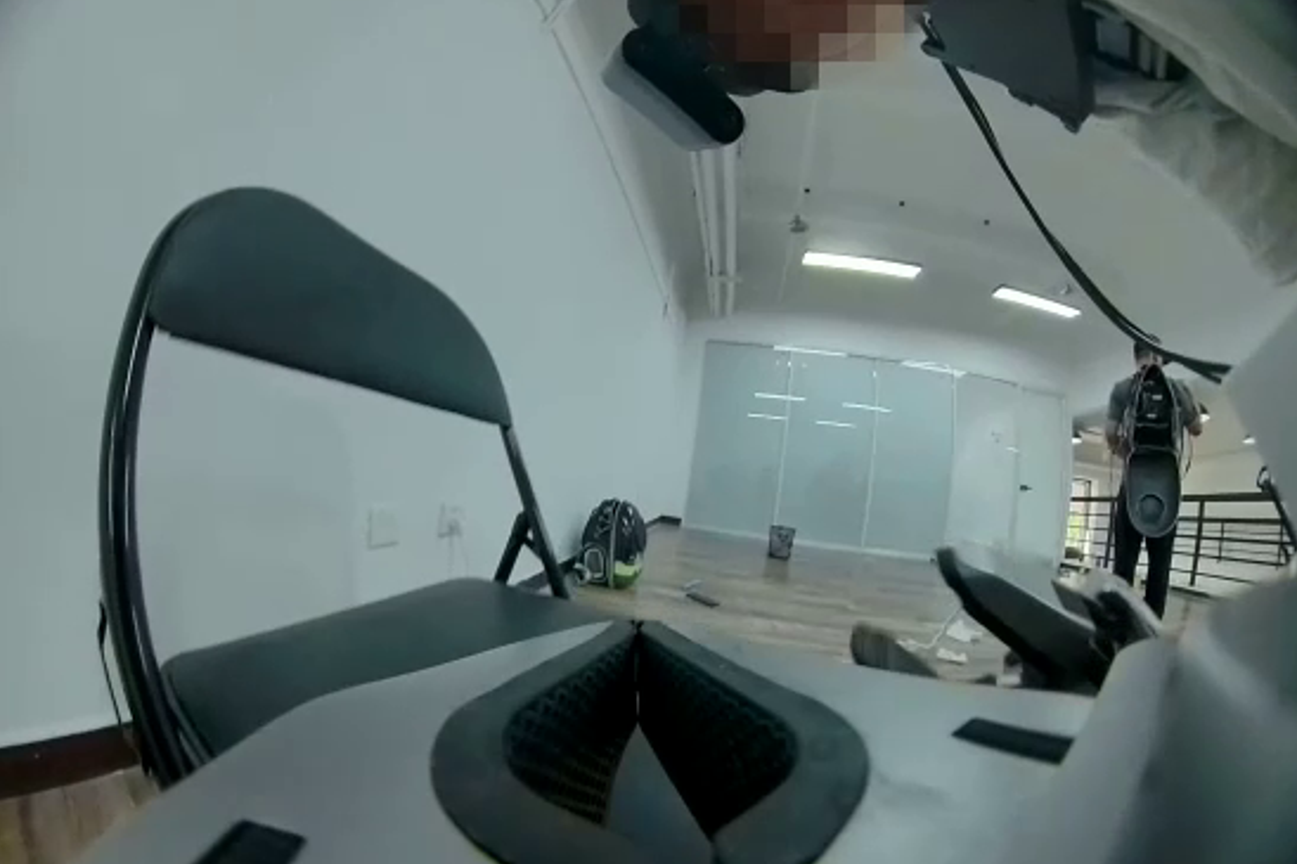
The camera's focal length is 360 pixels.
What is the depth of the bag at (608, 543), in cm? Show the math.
Real size ≈ 29.8 cm
Endpoints: (582, 531), (642, 559)
Size in pixels = √((642 − 582)² + (559 − 531)²) = 66 px
Distance = focal length × real size / size in pixels = 360 × 29.8 / 66 = 162.5 cm
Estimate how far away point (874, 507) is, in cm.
331.9
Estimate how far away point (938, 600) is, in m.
1.68
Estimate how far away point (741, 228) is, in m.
3.24
